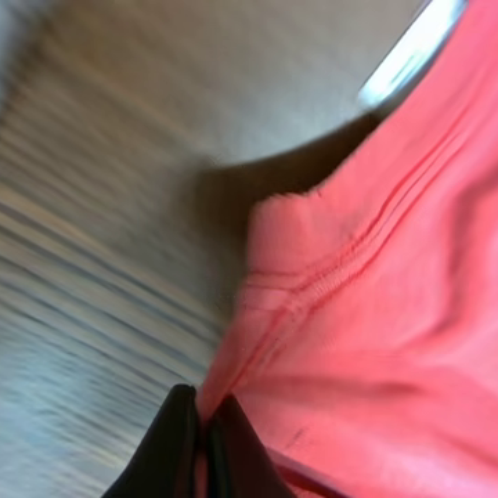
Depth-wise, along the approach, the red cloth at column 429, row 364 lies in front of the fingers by 4.5 centimetres.
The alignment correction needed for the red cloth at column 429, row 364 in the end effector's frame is 7.5 centimetres to the right and 2.6 centimetres down.
